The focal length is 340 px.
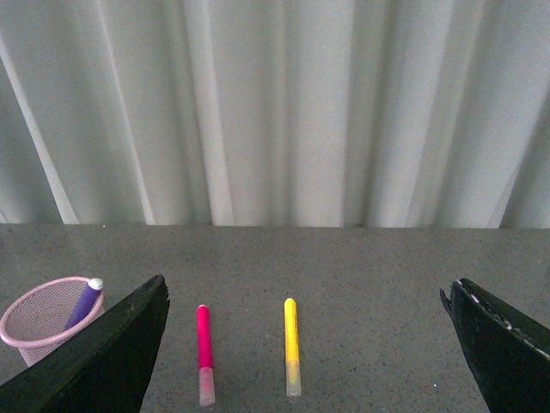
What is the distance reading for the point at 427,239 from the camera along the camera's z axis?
61.2cm

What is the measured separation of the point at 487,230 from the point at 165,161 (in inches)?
23.78

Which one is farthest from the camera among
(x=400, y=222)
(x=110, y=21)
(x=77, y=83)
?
(x=400, y=222)

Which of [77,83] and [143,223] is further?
[143,223]

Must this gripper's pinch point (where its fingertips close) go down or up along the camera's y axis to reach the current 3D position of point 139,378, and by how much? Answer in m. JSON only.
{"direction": "down", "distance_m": 0.019}

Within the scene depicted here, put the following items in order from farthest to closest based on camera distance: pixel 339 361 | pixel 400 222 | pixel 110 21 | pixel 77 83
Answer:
pixel 400 222, pixel 77 83, pixel 110 21, pixel 339 361

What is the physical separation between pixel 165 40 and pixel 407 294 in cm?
52.1

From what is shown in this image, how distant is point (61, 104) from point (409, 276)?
0.621m

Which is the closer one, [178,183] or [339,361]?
[339,361]

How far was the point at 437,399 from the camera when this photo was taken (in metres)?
0.354

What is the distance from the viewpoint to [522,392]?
0.073m

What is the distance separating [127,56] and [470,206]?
651 millimetres

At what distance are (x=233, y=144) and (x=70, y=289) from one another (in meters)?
0.317

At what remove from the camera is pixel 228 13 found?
464mm

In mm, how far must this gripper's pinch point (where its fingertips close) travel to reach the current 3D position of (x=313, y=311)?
384

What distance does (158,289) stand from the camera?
93mm

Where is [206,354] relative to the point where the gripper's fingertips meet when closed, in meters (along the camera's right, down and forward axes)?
(-0.087, 0.144, 0.292)

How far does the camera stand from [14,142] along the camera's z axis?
0.607m

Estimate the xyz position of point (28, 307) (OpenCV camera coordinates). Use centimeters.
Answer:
(-25.7, 10.1, 35.3)

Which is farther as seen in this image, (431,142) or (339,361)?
(431,142)

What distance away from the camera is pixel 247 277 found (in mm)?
528

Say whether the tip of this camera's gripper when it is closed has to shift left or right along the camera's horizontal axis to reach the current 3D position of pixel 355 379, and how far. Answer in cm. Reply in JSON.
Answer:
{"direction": "right", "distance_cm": 8.1}

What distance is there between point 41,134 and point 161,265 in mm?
289

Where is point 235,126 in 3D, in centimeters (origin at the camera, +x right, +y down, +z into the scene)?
(-6.4, -13.6, 55.2)

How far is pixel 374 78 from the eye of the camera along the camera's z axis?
54.4 cm

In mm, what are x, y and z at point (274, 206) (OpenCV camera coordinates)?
(-2, -7, 671)

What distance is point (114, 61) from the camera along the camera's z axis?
49.1 cm
